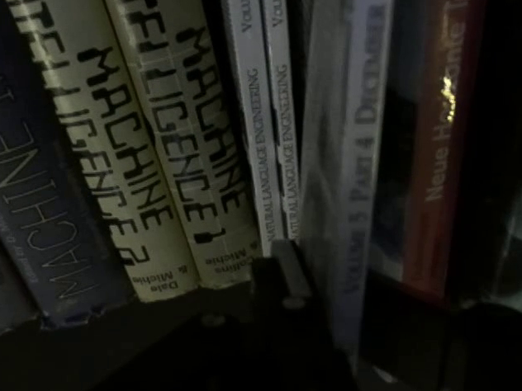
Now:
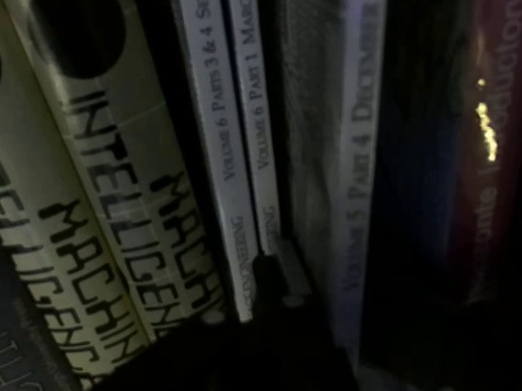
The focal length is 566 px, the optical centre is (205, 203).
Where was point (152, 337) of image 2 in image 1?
[173, 191]
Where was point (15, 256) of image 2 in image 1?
[55, 99]
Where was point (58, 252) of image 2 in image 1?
[93, 95]
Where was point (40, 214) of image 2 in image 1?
[78, 56]
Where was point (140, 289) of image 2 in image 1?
[164, 140]
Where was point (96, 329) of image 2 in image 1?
[124, 174]
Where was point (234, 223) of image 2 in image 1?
[249, 75]
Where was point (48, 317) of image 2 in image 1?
[82, 161]
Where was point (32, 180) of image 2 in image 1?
[73, 23]
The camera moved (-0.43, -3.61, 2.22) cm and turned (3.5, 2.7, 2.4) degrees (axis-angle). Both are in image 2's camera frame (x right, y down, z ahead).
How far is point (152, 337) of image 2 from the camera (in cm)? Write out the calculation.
Same point in image 1: (173, 191)
Lens distortion: small
Corrected for the turn = (173, 191) rotated by (-3.5, -2.7, -2.4) degrees = (146, 228)
Shift in y = 228 - 337 = -109 px
Pixels from centre = 228 - 203 = 25 px
Depth = (focal length × move down - pixels from centre × move ahead) / shift = (566 × (-3.61) - 25 × 2.22) / (-109) = (-2043.26 - 55.5) / (-109) = -2098.76 / (-109) = 19.3 cm
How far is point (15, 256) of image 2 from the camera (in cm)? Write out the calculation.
Same point in image 1: (55, 99)
Lens distortion: small
Corrected for the turn = (55, 99) rotated by (-3.5, -2.7, -2.4) degrees = (24, 140)
Shift in y = 140 - 256 = -116 px
Pixels from centre = 140 - 203 = -63 px
Depth = (focal length × move down - pixels from centre × move ahead) / shift = (566 × (-3.61) - (-63) × 2.22) / (-116) = (-2043.26 - (-139.86)) / (-116) = -1903.4 / (-116) = 16.4 cm
